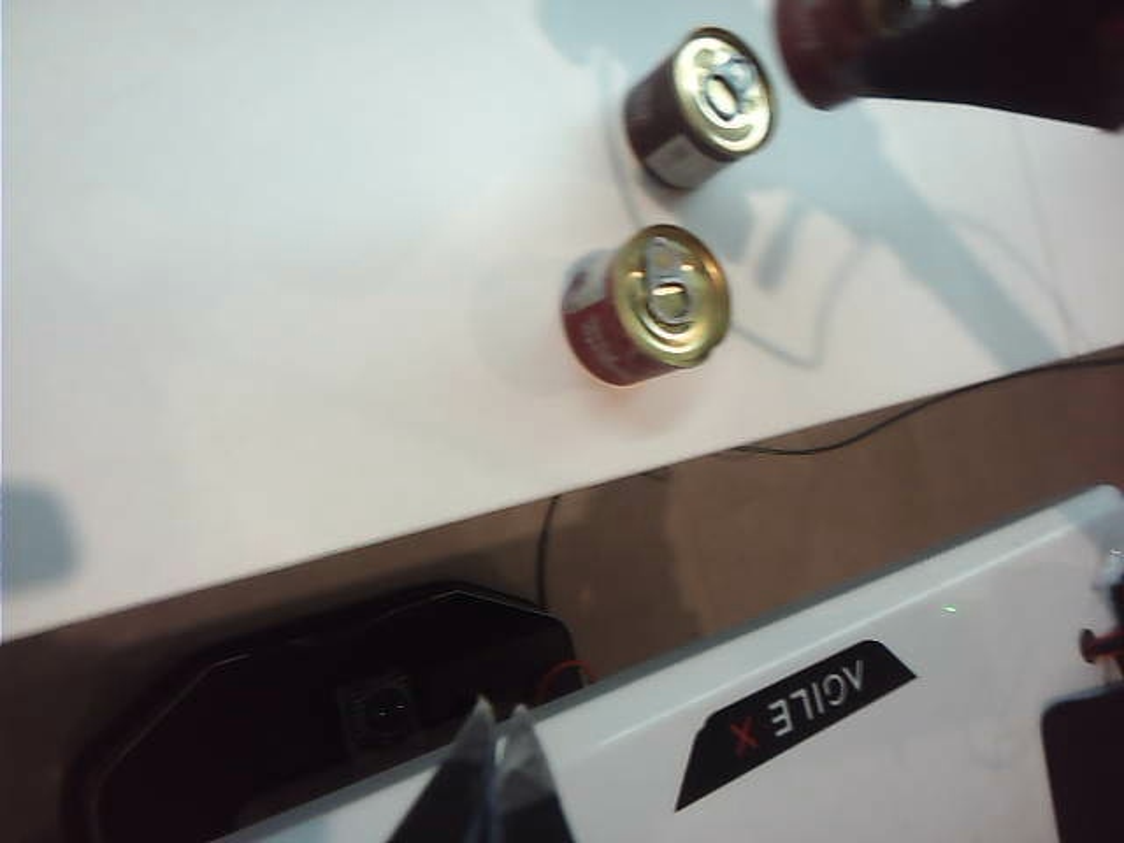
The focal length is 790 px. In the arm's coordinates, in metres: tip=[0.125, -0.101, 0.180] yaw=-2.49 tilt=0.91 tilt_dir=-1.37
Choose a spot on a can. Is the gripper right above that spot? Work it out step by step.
Can: at (699, 113)
Where the gripper would land: (148, 659)
Offset right in the image ≈ 0.125 m
Offset up in the image ≈ 0.214 m
Image right, in the arm's axes = (cos(yaw), sin(yaw)) = (cos(-2.49), sin(-2.49)) = (-0.795, -0.606)
Image up, in the arm's axes = (-sin(yaw), cos(yaw)) = (0.606, -0.795)
Move = offset right * image right + offset up * image up = 0.125 * (-0.795, -0.606) + 0.214 * (0.606, -0.795) = (0.030, -0.246) m
Goal = tip + move = (0.125, -0.101) + (0.030, -0.246) = (0.155, -0.347) m
Length of the move = sqrt(0.030^2 + (-0.246)^2) = 0.248 m
Lined up (within 0.02 m)? 0.248 >= 0.02, so no
